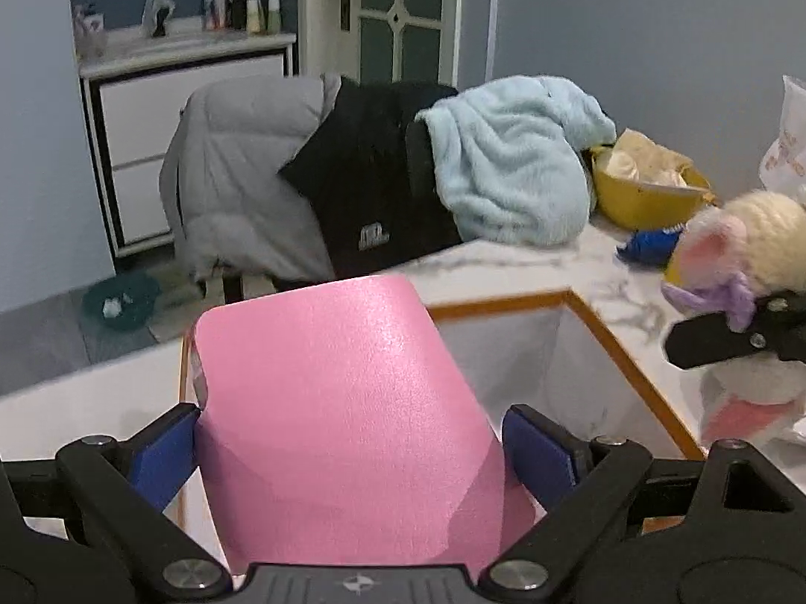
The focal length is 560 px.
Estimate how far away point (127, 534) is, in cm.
6.7
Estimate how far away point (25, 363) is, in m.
1.532
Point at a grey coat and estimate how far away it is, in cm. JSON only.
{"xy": [230, 209], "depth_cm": 92.0}
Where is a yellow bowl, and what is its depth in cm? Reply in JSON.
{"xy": [637, 206], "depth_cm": 71.8}
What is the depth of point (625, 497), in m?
0.077
